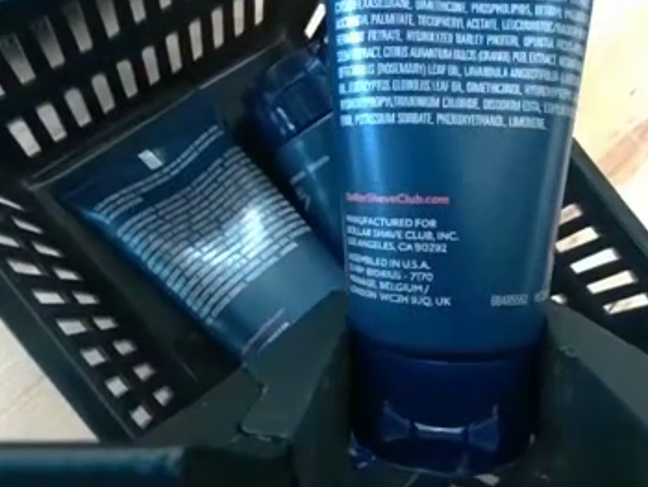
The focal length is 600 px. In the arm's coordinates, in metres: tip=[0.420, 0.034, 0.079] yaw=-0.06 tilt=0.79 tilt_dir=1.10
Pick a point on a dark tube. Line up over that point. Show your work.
Dark tube: pixel (450, 106)
Spot straight below the gripper: (433, 329)
Gap right in the picture ~ -0.017 m, after correcting for the viewing angle (in raw pixels, the point is right of the landing spot)
Gap up in the picture ~ 0.020 m
Picture right, in the arm's axes = (cos(yaw), sin(yaw)) = (cos(-0.06), sin(-0.06)) = (0.998, -0.060)
Picture up, in the arm's axes = (-sin(yaw), cos(yaw)) = (0.060, 0.998)
Move = gap right * picture right + gap up * picture up = -0.017 * (0.998, -0.060) + 0.020 * (0.060, 0.998) = (-0.016, 0.021) m
Goal = tip + move = (0.420, 0.034) + (-0.016, 0.021) = (0.404, 0.055) m
Distance to move = sqrt((-0.016)**2 + 0.021**2) = 0.026 m
Lined up already (within 0.02 m)? 0.026 >= 0.02, so no
